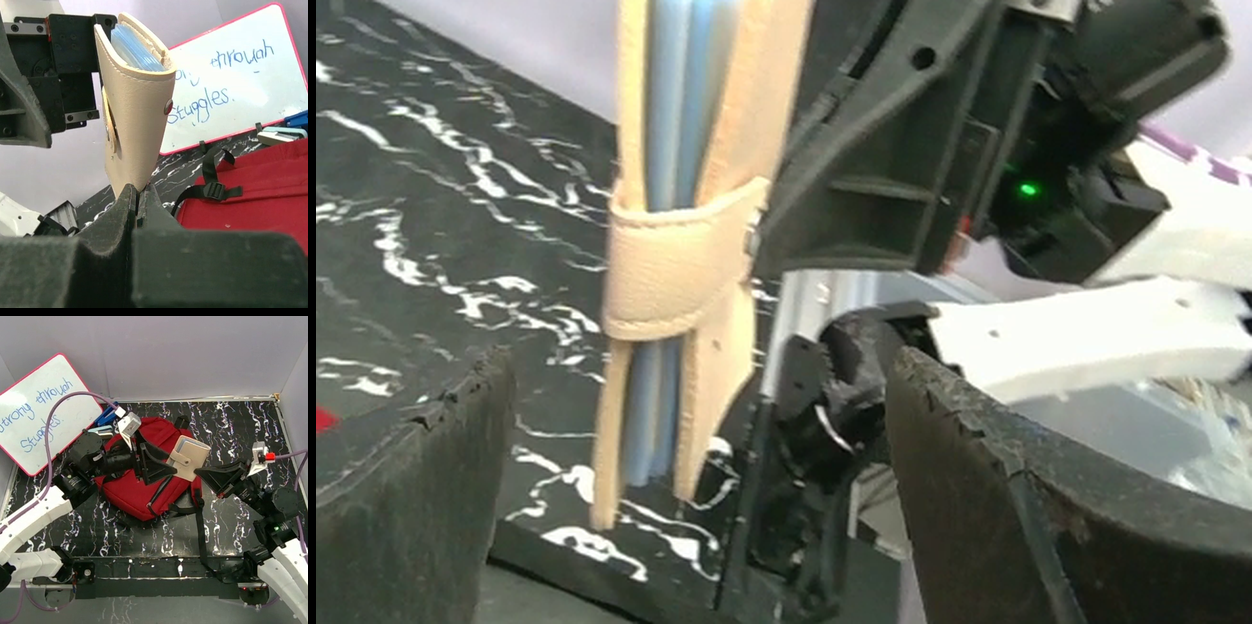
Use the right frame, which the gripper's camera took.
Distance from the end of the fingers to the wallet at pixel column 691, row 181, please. The Euclidean distance from the gripper fingertips to the wallet at pixel column 691, row 181 is 34mm.
